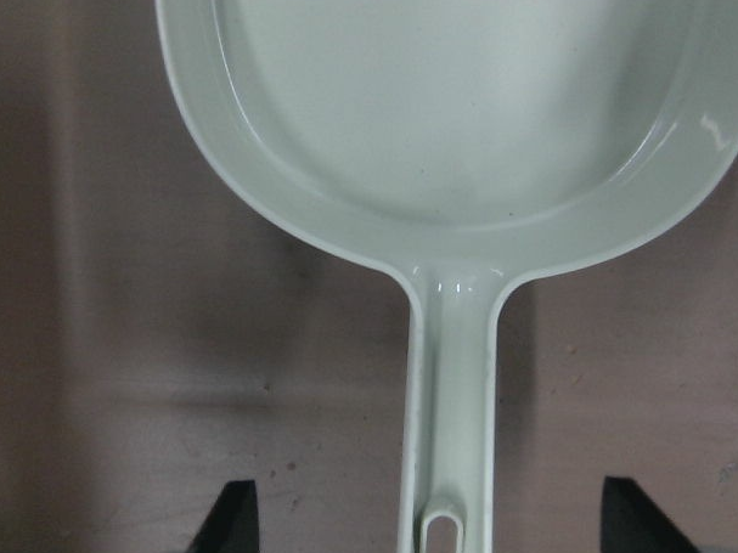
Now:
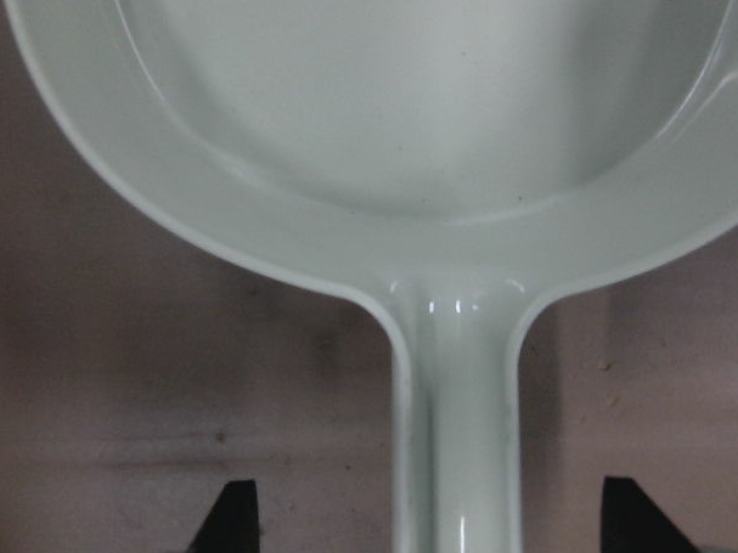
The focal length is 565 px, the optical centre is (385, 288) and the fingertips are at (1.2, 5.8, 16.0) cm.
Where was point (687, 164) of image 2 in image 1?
[635, 195]
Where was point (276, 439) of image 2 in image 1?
[310, 391]
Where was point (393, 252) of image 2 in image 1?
[413, 247]
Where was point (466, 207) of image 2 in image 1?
[468, 218]
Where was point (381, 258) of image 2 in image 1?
[404, 250]
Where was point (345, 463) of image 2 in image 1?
[363, 414]
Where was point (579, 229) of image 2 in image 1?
[551, 238]
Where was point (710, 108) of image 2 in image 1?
[658, 153]
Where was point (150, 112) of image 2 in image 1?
[240, 133]
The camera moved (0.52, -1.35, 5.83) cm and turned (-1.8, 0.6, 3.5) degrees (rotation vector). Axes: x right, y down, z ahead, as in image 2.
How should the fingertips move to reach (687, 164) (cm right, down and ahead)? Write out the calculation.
Match in image 1: (635, 195)
Lens distortion: small
Without the rotation = (635, 195) rotated by (1.8, -0.6, -3.5) degrees = (623, 162)
Shift in x = 623 − 687 = -64 px
Pixels from centre = 623 − 385 = 238 px
Depth = (focal length × move right − pixels from centre × move ahead) / shift = (565 × 0.52 − 238 × 5.83) / (-64) = (293.8 − 1387.54) / (-64) = -1093.74 / (-64) = 17.1 cm
Right of the camera = (x − centre x) × depth / focal length = (687 − 385) × 17.1 / 565 = 9.1 cm
Down from the camera = (y − centre y) × depth / focal length = (164 − 288) × 17.1 / 565 = -3.8 cm
Offset = (right, down, depth) − fingertips = (9.1, -3.8, 17.1) − (1.2, 5.8, 16.0) = (7.9, -9.6, 1.1) cm
Between the fingers? no
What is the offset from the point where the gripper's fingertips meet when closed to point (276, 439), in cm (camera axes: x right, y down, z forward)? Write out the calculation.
Match in image 1: (310, 391)
Lens distortion: small
Without the rotation = (310, 391) rotated by (1.8, -0.6, -3.5) degrees = (310, 377)
Shift in y = 377 − 439 = -62 px
Pixels from centre = 377 − 288 = 89 px
Depth = (focal length × move down − pixels from centre × move ahead) / shift = (565 × (-1.35) − 89 × 5.83) / (-62) = (-762.75 − 518.87) / (-62) = -1281.62 / (-62) = 20.7 cm
Right of the camera = (x − centre x) × depth / focal length = (276 − 385) × 20.7 / 565 = -4.0 cm
Down from the camera = (y − centre y) × depth / focal length = (439 − 288) × 20.7 / 565 = 5.5 cm
Offset = (right, down, depth) − fingertips = (-4.0, 5.5, 20.7) − (1.2, 5.8, 16.0) = (-5.2, -0.3, 4.7) cm
Between the fingers? no
